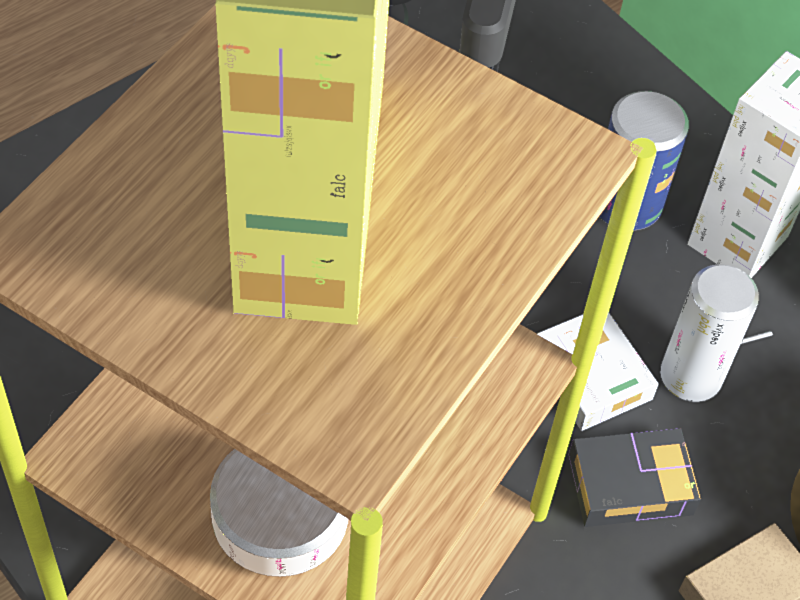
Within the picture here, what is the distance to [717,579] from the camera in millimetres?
1199

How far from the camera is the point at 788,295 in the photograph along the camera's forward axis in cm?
138.9

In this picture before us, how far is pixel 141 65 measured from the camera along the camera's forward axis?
2.435m

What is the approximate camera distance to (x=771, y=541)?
1.220 metres

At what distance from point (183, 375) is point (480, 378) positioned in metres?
0.317

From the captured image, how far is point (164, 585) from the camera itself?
119.2 cm

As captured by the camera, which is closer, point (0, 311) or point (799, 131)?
point (799, 131)

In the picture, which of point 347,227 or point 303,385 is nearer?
point 347,227

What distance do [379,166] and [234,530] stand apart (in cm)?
24.3

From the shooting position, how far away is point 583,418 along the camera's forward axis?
1.284 metres

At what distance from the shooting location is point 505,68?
1521 mm

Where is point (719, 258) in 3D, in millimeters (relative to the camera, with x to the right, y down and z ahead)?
(285, -37, 1395)

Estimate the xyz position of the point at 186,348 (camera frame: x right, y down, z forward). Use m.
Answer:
(-0.107, 0.024, 0.784)

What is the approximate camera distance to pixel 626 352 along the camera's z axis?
1313 mm

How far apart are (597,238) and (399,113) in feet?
1.855

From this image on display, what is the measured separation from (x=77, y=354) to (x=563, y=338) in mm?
409

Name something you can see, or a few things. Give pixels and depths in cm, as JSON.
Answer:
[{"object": "box", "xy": [633, 477], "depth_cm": 124.5}]
